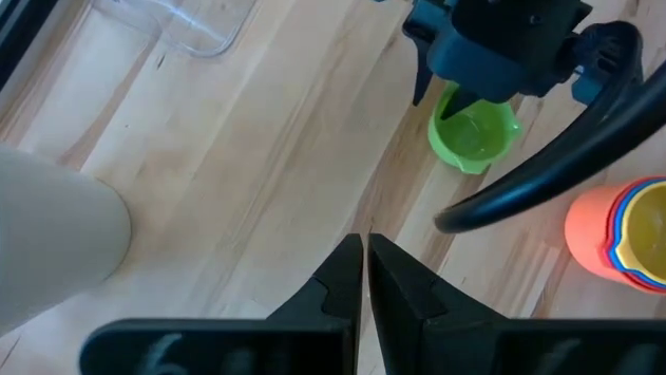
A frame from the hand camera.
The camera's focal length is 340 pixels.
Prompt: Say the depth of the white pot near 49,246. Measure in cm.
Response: Roughly 18.5 centimeters from the viewpoint.

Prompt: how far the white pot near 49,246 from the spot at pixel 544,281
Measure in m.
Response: approx 0.357 meters

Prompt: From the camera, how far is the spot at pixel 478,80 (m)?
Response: Roughly 0.163 meters.

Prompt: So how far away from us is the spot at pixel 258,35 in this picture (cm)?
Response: Its depth is about 30.6 centimeters.

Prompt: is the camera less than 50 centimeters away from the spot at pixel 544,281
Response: Yes.

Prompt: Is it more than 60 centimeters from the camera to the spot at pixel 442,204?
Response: No.

